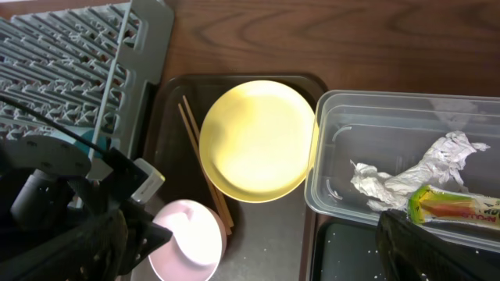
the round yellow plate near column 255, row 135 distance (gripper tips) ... 12.2 inches
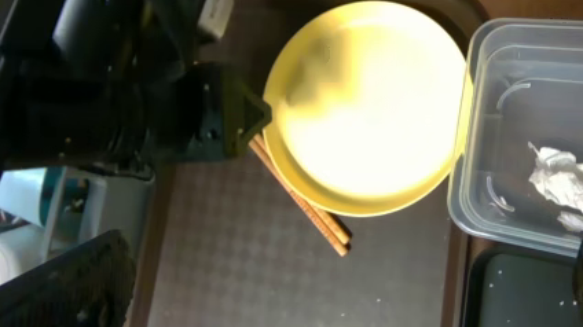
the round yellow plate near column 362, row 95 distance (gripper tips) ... 12.2 inches
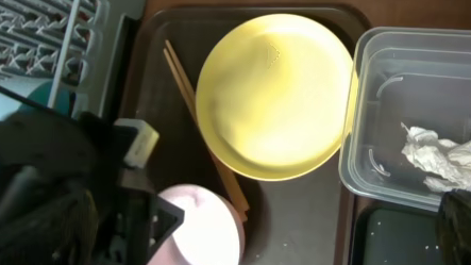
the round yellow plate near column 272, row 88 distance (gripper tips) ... 12.2 inches
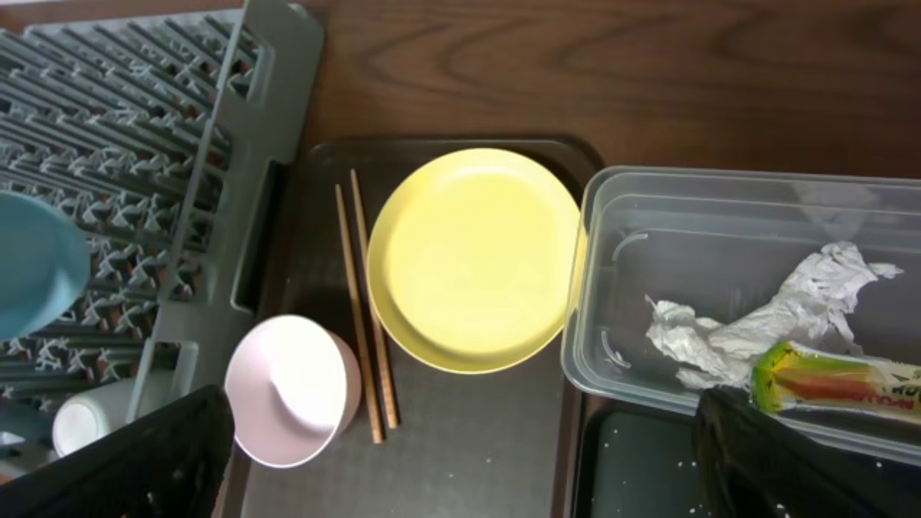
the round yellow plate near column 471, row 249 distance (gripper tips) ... 12.1 inches
